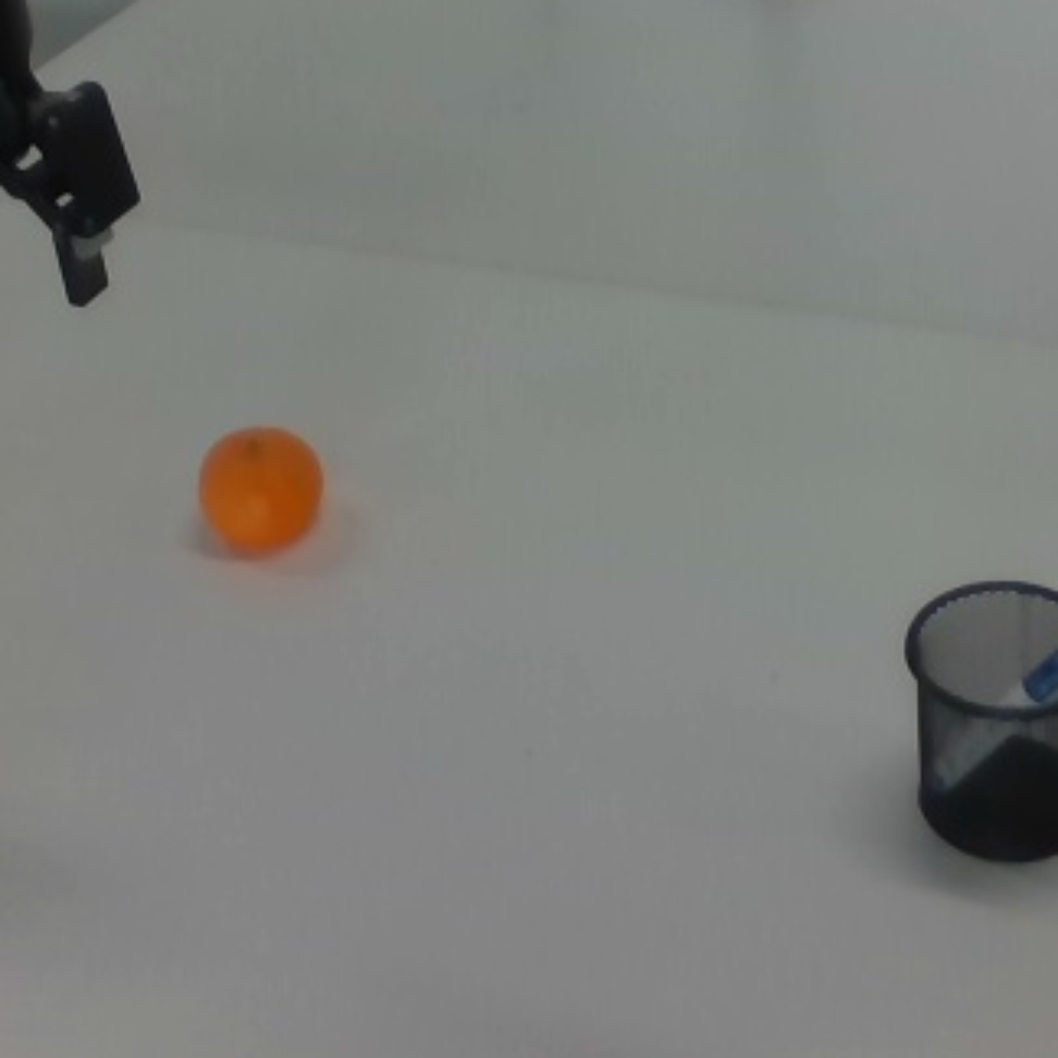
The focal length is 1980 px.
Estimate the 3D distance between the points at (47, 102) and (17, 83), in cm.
1.8
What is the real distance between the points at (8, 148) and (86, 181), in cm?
4.2
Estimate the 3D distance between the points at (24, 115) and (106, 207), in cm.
5.1
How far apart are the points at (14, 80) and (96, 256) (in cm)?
8.7
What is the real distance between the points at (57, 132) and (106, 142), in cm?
2.5
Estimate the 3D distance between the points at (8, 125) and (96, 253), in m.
0.070
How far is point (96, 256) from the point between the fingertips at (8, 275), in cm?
6.1
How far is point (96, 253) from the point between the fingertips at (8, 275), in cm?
6.1
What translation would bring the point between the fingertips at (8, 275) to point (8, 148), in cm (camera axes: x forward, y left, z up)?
-6.4, -1.6, 5.1
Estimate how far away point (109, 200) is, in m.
0.853
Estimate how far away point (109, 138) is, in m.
0.845
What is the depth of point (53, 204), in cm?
85.4
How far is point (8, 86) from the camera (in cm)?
83.2
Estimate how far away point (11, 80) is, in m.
0.832
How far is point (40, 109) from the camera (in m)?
0.834
